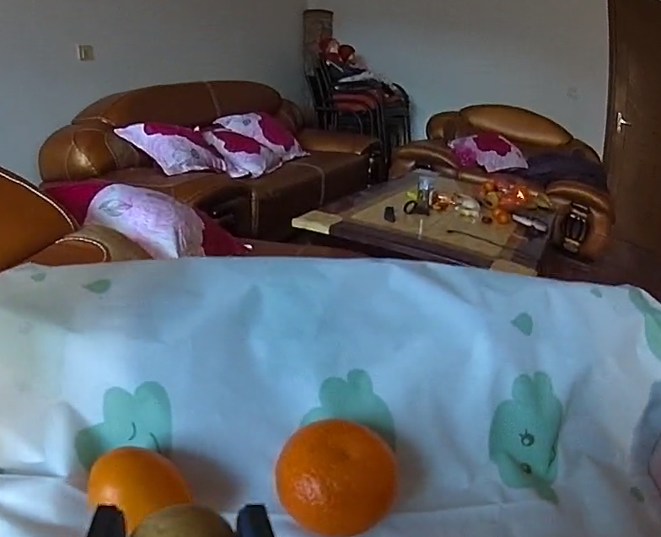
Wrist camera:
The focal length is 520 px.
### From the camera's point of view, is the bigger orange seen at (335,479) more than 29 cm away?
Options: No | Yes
No

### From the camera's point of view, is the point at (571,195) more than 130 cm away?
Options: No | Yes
Yes

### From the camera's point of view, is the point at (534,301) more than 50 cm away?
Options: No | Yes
No

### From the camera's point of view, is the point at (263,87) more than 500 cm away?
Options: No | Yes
No

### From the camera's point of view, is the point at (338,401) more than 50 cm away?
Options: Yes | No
No

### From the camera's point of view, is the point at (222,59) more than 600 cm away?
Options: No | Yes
No

